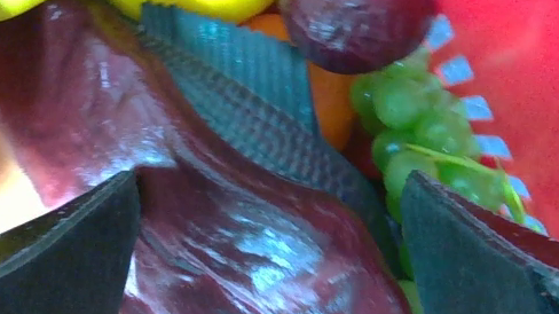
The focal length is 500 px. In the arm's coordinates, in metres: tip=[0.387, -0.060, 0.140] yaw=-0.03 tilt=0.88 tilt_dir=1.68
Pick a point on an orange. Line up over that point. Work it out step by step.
Orange: at (335, 127)
Where the gripper would land: (268, 179)
Error right in the picture ≈ 0.019 m
Error up in the picture ≈ 0.016 m
Picture right, in the arm's axes = (cos(yaw), sin(yaw)) = (cos(-0.03), sin(-0.03)) = (1.000, -0.030)
Picture up, in the arm's axes = (-sin(yaw), cos(yaw)) = (0.030, 1.000)
Move = error right × picture right + error up × picture up = 0.019 × (1.000, -0.030) + 0.016 × (0.030, 1.000) = (0.019, 0.015) m
New position = tip + move = (0.387, -0.060) + (0.019, 0.015) = (0.406, -0.045) m
Length of the move = √(0.019² + 0.015²) = 0.024 m
Lined up before the move (within 0.02 m)? 0.024 ≥ 0.02, so no
